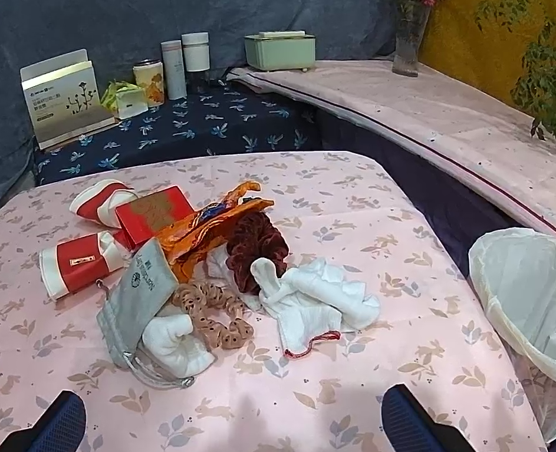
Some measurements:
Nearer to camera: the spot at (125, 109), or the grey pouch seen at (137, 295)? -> The grey pouch seen at (137, 295).
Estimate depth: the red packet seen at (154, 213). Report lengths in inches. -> Approx. 15.9 in.
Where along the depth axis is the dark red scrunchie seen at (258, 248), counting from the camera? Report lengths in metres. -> Approx. 0.341 m.
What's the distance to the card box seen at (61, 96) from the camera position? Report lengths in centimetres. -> Approx. 84.3 cm.
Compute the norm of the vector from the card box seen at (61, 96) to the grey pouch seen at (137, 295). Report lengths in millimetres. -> Approx. 866 mm.
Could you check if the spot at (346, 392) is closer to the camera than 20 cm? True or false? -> False.
